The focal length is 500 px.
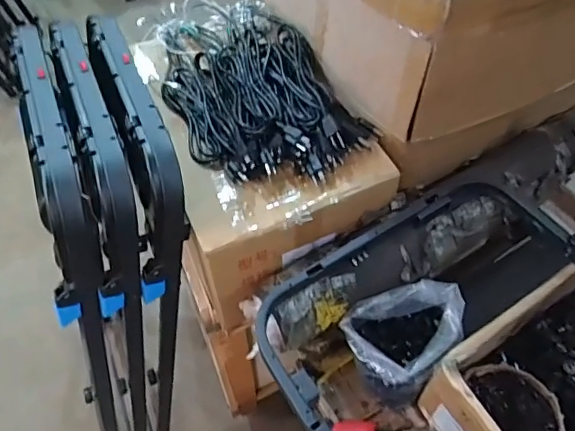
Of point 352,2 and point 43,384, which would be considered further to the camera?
point 43,384

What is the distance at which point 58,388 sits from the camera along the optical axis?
148.5cm

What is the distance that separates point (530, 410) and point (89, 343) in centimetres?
72.7

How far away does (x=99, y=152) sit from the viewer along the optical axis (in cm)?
67.5

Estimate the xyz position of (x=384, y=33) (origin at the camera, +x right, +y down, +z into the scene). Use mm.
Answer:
(151, -285, 751)

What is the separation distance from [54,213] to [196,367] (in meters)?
0.886

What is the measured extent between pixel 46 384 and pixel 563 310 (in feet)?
4.488

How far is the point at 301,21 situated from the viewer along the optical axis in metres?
0.953

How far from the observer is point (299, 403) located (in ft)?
2.069

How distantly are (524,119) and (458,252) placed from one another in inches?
12.87

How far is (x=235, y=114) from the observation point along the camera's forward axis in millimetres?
845

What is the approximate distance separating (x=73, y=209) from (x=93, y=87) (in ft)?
0.704

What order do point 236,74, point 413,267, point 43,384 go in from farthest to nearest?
point 43,384
point 236,74
point 413,267

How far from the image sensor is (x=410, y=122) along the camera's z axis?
0.787 m

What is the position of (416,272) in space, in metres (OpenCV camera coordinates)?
(0.213, 0.091, 0.820)

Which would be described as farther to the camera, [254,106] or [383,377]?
[254,106]

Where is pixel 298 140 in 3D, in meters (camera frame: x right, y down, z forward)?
(0.019, -0.122, 0.783)

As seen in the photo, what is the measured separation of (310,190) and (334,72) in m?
0.260

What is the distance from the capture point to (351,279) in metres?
0.772

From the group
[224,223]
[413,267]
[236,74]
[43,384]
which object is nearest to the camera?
[224,223]

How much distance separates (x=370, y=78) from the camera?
0.823m

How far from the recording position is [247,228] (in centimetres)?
73.5

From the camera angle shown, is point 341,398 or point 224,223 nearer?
point 224,223
